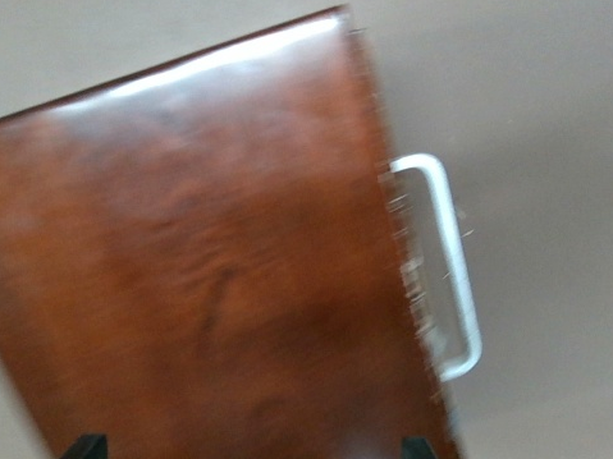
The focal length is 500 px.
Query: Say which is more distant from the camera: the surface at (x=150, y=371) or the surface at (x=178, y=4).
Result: Between the surface at (x=150, y=371) and the surface at (x=178, y=4), the object deeper in the scene is the surface at (x=178, y=4).
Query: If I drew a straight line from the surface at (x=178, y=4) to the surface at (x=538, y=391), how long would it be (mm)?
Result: Going straight from the surface at (x=178, y=4) to the surface at (x=538, y=391) covers 536 mm.
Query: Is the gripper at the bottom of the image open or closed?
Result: The gripper appears to be open, as its two dark tips are spread well apart.
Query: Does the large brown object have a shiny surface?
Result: Yes, the large brown object has a shiny surface that reflects light.
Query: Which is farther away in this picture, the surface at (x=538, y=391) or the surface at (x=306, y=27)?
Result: Seen from the camera, of the surface at (x=538, y=391) and the surface at (x=306, y=27) the further one is the surface at (x=538, y=391).
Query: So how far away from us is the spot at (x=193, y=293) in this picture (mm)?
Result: The spot at (x=193, y=293) sits 284 mm from the camera.
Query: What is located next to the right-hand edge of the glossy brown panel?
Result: A pale, U-shaped metal handle is next to the right-hand edge of the panel.
